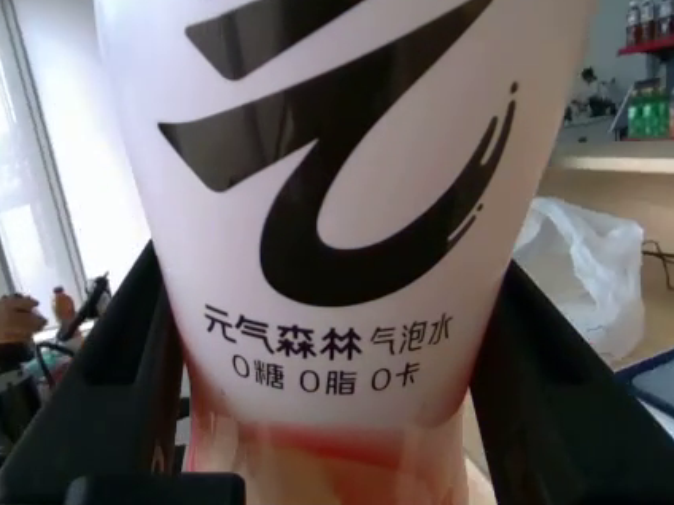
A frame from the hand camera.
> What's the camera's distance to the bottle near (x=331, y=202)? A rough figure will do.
62 mm
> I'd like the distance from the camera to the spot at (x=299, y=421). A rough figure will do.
83 mm
